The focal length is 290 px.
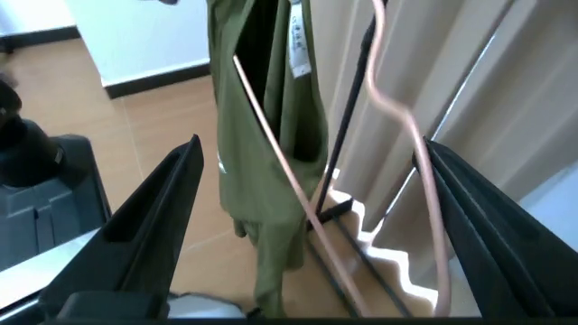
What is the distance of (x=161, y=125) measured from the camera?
159.7 centimetres

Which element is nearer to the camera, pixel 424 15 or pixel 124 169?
pixel 424 15

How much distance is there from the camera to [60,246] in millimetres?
378

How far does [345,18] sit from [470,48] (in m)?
0.420

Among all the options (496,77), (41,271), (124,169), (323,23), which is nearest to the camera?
(41,271)

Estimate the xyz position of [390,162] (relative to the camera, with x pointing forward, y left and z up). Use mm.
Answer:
(948, -333, 2)

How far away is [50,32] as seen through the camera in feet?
6.668

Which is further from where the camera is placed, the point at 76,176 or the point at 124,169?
the point at 124,169

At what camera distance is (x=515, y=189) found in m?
0.595

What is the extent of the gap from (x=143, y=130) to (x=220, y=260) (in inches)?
34.50

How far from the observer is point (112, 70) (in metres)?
1.660

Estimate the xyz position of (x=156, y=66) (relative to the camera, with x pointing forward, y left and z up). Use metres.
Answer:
(1.771, 0.803, 0.594)

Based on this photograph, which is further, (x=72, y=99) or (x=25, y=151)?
(x=72, y=99)

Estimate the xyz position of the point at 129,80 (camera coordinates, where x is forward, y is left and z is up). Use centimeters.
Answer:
(172.2, 94.3, 49.2)

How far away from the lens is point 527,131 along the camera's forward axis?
0.551 metres

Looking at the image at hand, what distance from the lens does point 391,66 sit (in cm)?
78.4

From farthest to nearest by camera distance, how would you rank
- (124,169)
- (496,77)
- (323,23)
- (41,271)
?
(124,169) → (323,23) → (496,77) → (41,271)

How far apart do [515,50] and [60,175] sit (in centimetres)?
80.7

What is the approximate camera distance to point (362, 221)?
1223 millimetres

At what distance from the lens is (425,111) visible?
0.743 m

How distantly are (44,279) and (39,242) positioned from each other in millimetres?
60

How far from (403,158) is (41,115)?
1.913 meters

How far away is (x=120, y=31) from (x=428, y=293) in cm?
189.5
